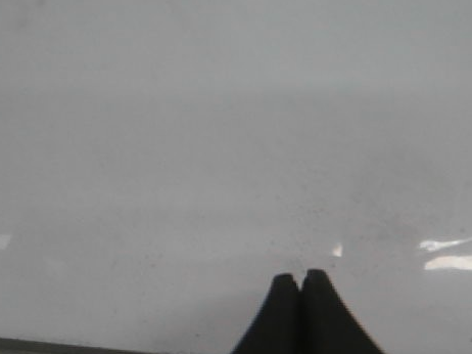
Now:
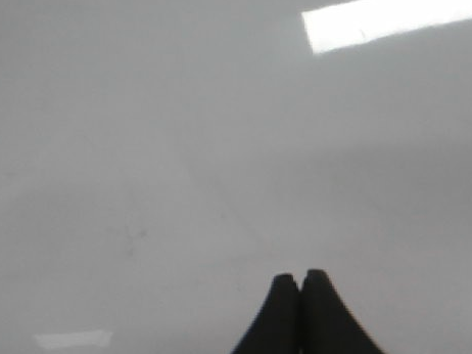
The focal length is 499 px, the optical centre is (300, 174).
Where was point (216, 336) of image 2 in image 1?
[121, 133]
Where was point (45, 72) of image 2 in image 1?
out of view
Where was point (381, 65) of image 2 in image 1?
out of view
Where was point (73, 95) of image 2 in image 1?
out of view
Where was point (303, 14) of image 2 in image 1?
out of view
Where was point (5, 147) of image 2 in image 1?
out of view
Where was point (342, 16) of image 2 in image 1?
out of view
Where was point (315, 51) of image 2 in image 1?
out of view
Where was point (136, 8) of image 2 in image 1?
out of view
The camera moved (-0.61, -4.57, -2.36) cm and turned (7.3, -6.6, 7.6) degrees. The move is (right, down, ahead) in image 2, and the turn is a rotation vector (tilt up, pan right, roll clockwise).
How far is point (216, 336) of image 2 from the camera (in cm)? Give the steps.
Match in image 1: (121, 133)
Lens distortion: small
With the camera's turn undone = (121, 133) rotated by (-7.3, 6.6, -7.6) degrees = (184, 216)
Disparity in y = 216 - 336 = -120 px
Pixels from centre = 216 - 174 = 42 px
Depth = (focal length * move down - pixels from centre * move ahead) / disparity = (499 * (-4.57) - 42 * (-2.36)) / (-120) = (-2280.43 - (-99.12)) / (-120) = -2181.31 / (-120) = 18.2 cm
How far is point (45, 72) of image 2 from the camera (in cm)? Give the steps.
Match in image 1: out of view, so can't triangulate
Depth by eye: about 23.1 cm
